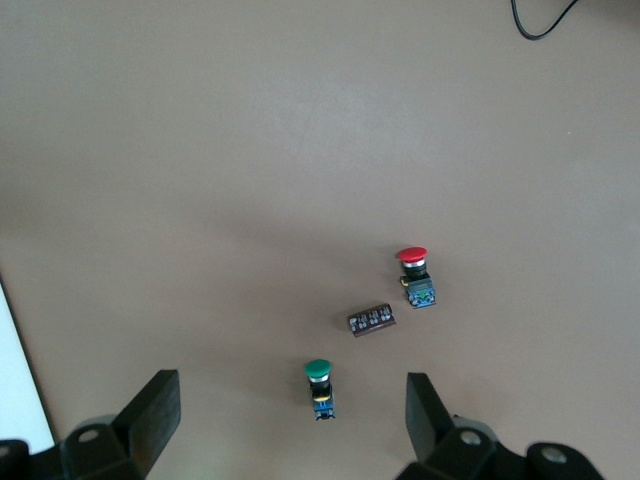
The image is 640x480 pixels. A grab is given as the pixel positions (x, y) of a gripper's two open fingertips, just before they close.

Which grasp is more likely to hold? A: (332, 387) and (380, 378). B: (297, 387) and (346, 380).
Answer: B

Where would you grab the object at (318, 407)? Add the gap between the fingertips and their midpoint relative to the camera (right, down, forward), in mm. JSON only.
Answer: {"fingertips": [[305, 387], [338, 384]], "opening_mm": 50, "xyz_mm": [-1, 214, 571]}

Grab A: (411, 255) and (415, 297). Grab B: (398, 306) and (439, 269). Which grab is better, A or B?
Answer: B

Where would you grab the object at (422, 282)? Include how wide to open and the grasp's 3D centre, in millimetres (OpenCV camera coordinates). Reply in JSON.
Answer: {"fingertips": [[393, 280], [434, 272]], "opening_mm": 58, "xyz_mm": [128, 49, 540]}

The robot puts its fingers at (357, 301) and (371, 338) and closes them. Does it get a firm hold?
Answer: Yes

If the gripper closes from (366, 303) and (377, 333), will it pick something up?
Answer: Yes

